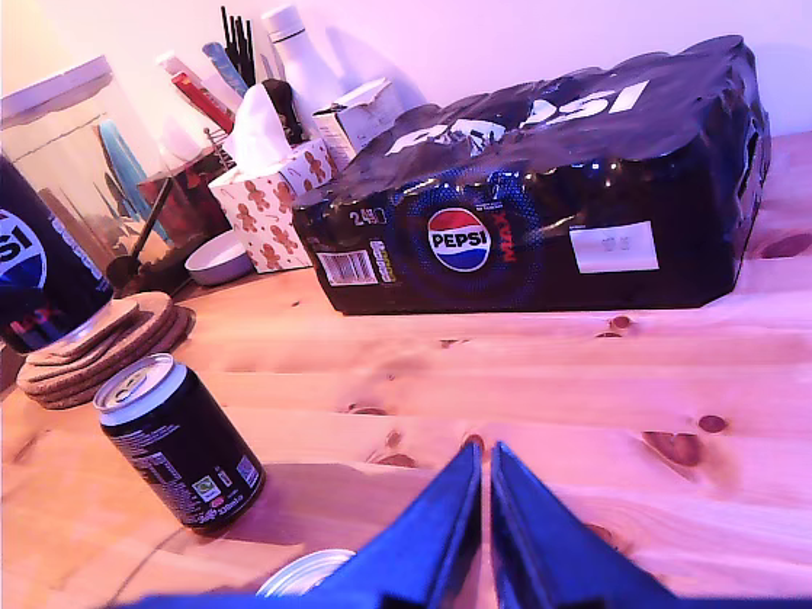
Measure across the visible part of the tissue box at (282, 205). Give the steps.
Physical span ≈ 12.6 cm
Edge pixels: (269, 167), (305, 266)
Span in pixels = √((305 − 269)² + (266 − 167)²) = 105 px
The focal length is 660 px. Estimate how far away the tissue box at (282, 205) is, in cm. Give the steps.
Distance = focal length × physical span / span in pixels = 660 × 12.6 / 105 = 79.2 cm
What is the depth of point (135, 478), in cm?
55.1
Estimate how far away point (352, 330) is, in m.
0.635
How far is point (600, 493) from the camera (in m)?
0.373
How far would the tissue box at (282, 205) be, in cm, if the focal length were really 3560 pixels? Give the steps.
Distance = focal length × physical span / span in pixels = 3560 × 12.6 / 105 = 427.2 cm
